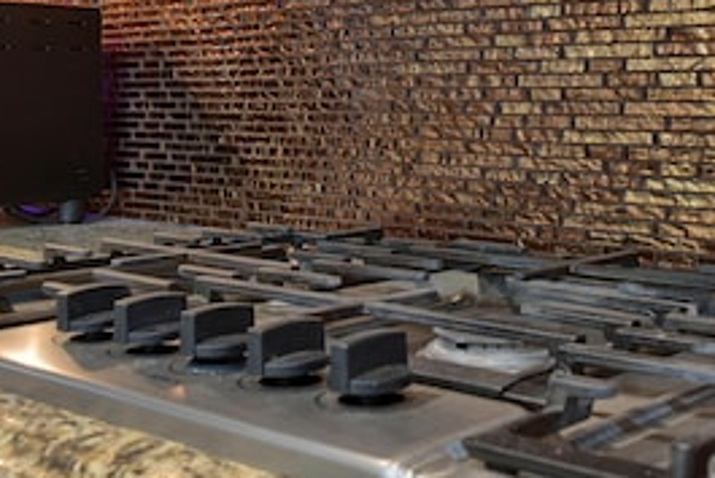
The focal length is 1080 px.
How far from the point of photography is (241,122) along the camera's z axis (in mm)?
1771

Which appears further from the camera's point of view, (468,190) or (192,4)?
(192,4)

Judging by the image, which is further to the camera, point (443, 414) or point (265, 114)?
point (265, 114)

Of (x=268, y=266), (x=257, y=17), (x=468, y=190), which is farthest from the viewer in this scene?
(x=257, y=17)

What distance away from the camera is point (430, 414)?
70 centimetres

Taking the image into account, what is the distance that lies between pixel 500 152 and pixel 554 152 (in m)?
0.09

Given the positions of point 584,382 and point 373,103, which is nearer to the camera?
point 584,382

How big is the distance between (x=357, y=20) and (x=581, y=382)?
3.19 ft

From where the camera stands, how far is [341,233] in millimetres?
1446

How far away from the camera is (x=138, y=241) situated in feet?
5.43

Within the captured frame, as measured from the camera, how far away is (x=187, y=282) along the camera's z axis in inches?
45.5

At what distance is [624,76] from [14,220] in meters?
1.24

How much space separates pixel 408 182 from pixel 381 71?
17 cm

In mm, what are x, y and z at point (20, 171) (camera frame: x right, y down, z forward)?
(-547, -116, 1854)

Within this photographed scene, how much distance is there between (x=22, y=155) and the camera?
1.85 metres

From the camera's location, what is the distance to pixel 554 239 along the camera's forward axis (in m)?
1.34

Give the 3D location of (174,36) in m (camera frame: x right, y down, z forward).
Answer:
(-0.31, -0.35, 1.87)

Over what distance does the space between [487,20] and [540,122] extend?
162 millimetres

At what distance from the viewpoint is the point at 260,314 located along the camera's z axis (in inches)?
42.6

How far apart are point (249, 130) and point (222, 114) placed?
75mm

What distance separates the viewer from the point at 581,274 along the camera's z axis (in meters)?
1.13

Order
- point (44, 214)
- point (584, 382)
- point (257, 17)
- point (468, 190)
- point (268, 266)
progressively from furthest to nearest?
point (44, 214) → point (257, 17) → point (468, 190) → point (268, 266) → point (584, 382)

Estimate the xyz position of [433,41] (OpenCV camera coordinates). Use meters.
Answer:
(0.10, -0.27, 1.45)
